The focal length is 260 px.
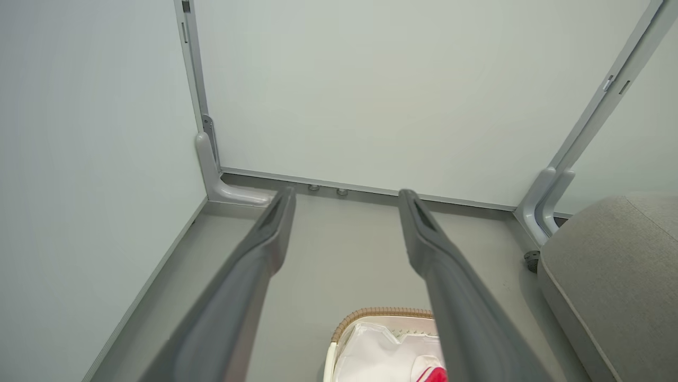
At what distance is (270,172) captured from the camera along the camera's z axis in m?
0.765

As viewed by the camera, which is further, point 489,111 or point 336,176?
point 336,176

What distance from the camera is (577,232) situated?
1.721ft

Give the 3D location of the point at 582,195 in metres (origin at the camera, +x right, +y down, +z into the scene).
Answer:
(0.767, 0.043, 0.789)

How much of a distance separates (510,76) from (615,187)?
56.0 centimetres

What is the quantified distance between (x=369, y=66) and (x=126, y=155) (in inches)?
19.52

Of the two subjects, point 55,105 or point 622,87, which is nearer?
point 55,105

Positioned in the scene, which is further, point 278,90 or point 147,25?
point 278,90

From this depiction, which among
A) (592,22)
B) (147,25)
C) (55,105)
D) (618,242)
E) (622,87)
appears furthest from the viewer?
(622,87)

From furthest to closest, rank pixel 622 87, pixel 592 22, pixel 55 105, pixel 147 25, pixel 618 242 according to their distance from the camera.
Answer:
1. pixel 622 87
2. pixel 592 22
3. pixel 618 242
4. pixel 147 25
5. pixel 55 105

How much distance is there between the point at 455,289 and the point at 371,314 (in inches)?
15.49

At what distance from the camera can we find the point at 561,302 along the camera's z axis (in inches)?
20.91

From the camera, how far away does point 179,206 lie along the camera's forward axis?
1.760 feet

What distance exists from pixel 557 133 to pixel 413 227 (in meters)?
0.820

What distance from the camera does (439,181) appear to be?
2.516 ft

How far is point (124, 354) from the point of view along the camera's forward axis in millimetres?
430

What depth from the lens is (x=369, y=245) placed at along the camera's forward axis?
71.0 centimetres

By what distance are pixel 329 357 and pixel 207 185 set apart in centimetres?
48.4

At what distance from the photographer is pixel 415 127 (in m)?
0.670

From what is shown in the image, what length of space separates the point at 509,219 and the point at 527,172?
215mm

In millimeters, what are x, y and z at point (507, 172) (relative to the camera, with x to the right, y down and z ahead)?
(486, -27, 743)

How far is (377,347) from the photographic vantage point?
427 millimetres

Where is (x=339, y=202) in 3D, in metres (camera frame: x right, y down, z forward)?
(0.000, 0.067, 0.833)
